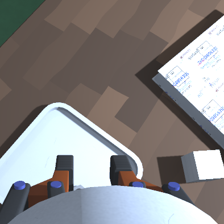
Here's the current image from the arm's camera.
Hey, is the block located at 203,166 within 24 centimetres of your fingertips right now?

Yes

